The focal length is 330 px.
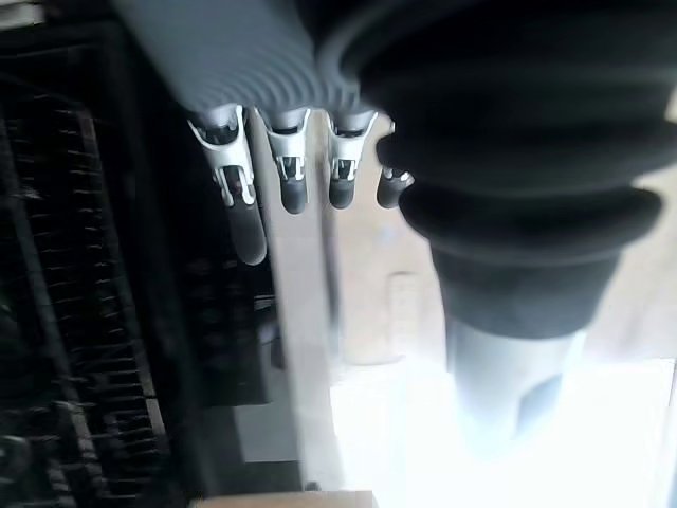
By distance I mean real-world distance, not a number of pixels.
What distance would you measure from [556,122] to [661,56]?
1.4 centimetres

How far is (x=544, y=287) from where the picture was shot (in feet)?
0.26

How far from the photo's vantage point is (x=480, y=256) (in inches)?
2.81

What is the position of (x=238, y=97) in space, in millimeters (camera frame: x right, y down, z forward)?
(-27, -46, 86)

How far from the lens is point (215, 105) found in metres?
0.09

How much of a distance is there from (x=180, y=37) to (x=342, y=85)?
35mm

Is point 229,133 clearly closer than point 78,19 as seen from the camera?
Yes

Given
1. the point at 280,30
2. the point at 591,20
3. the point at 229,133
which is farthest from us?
the point at 229,133

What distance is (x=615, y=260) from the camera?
0.248 ft

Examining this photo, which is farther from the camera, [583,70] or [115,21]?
[115,21]

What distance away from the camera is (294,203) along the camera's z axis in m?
0.18

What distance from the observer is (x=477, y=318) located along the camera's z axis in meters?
0.09

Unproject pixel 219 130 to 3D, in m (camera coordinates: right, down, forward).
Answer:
(-0.040, -0.046, 0.106)

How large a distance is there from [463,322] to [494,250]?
3.2 centimetres

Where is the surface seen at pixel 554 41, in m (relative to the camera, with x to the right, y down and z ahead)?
(0.030, -0.032, 0.045)

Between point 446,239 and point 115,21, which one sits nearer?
point 446,239

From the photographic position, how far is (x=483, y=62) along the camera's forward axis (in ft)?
0.16

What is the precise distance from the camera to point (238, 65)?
0.07m

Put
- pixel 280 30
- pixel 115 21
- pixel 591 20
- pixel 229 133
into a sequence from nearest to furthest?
pixel 591 20 < pixel 280 30 < pixel 229 133 < pixel 115 21

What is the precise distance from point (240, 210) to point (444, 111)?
0.11m

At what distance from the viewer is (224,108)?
0.317 feet

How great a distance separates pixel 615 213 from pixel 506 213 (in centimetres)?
2.5

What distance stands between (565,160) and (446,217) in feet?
0.07
